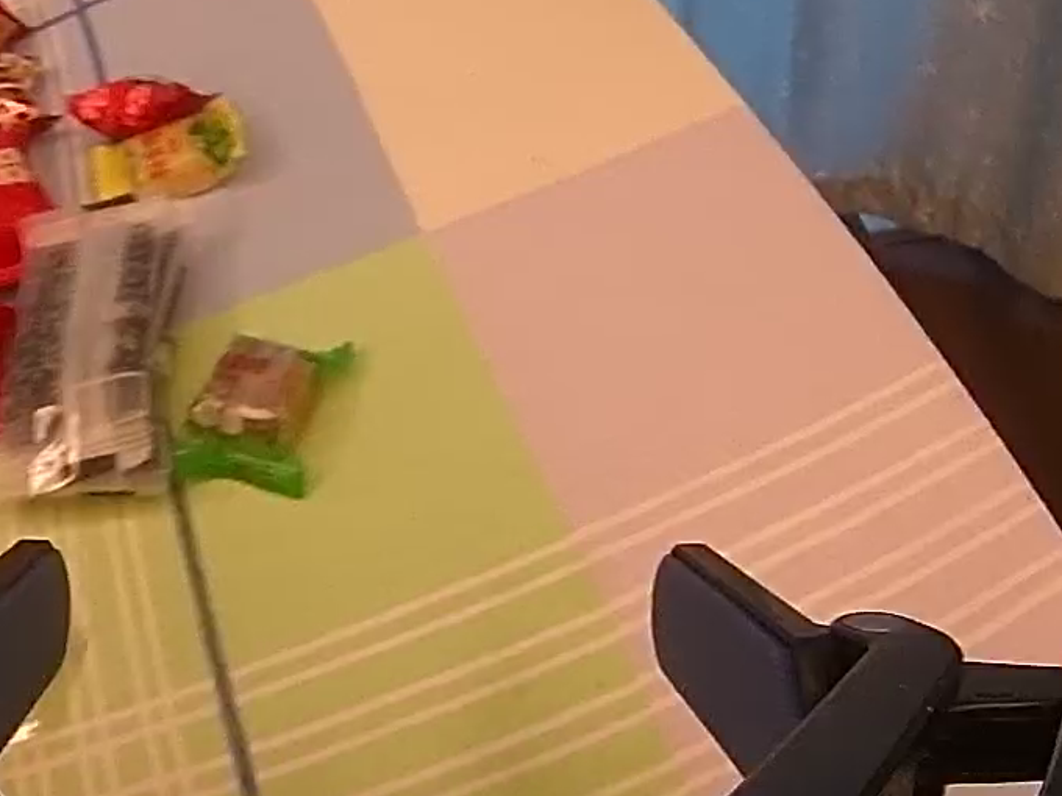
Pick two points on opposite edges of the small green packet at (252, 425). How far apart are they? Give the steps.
Actual size ≈ 3.3 cm
Edge pixels: (234, 482), (280, 343)
Size in pixels = √((280 - 234)² + (482 - 343)²) = 146 px
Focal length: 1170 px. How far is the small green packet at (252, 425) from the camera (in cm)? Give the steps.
Distance = focal length × actual size / size in pixels = 1170 × 3.3 / 146 = 26.4 cm
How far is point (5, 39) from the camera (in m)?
0.403
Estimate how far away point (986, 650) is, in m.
0.195
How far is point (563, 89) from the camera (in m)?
0.332
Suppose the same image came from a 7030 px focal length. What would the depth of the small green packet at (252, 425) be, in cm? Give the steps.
Distance = focal length × actual size / size in pixels = 7030 × 3.3 / 146 = 158.9 cm
